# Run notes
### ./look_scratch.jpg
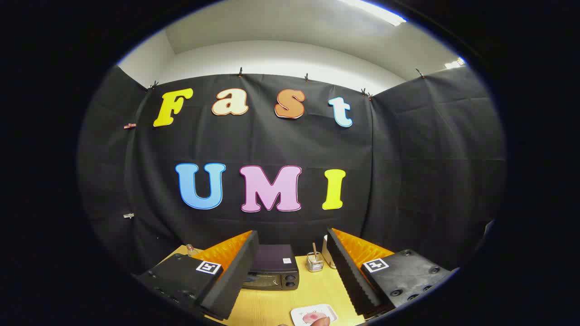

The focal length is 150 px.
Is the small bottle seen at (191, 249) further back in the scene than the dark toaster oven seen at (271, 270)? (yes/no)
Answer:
yes
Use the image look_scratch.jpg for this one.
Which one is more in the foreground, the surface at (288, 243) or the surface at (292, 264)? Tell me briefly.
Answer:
The surface at (292, 264), I think.
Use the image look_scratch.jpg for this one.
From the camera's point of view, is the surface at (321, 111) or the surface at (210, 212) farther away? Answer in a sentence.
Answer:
The surface at (321, 111), it's more distant.
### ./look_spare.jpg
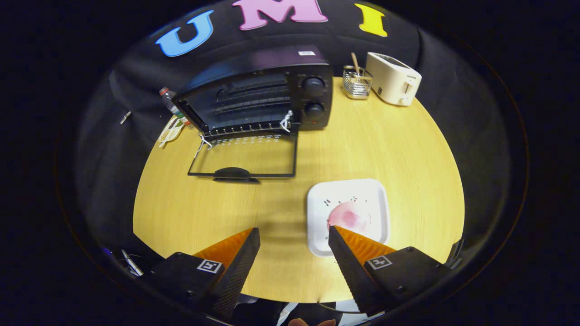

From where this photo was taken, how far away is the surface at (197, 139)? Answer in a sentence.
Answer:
I'd estimate 0.428 metres.
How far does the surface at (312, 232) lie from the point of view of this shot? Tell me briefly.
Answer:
About 0.238 metres from the camera.
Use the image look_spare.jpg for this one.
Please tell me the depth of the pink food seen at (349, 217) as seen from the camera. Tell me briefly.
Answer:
About 0.239 metres from the camera.
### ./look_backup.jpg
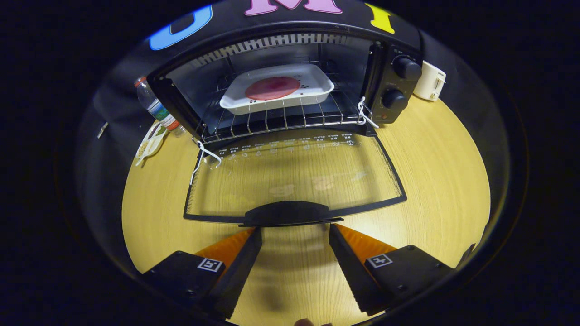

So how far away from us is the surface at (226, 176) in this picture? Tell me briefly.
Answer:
Around 0.196 metres.
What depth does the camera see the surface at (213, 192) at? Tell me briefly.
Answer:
0.182 metres.
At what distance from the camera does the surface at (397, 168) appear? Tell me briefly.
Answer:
About 0.178 metres.
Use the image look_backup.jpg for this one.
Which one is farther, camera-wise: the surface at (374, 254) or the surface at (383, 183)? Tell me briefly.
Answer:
The surface at (383, 183), by depth.
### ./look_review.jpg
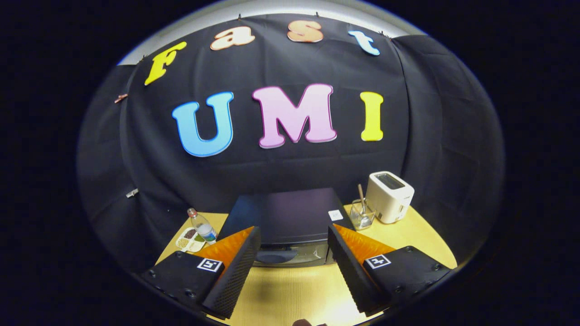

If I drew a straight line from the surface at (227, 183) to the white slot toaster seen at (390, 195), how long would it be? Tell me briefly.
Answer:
Just about 0.720 metres.
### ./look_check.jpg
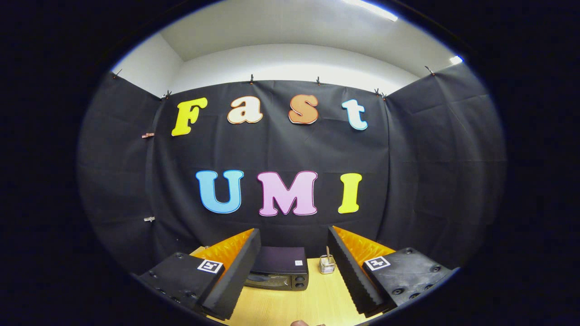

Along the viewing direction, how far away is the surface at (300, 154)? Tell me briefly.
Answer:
Roughly 0.846 metres.
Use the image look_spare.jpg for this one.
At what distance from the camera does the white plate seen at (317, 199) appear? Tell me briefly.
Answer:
Roughly 0.269 metres from the viewpoint.
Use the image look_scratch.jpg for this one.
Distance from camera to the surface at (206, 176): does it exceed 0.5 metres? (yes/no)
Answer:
yes
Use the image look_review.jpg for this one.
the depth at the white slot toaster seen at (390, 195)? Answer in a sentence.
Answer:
It's about 0.429 metres away.
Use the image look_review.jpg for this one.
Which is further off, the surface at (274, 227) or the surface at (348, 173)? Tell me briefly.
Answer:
Looks like the surface at (348, 173).
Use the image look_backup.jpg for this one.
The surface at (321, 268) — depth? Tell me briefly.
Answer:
Roughly 0.119 metres from the viewpoint.
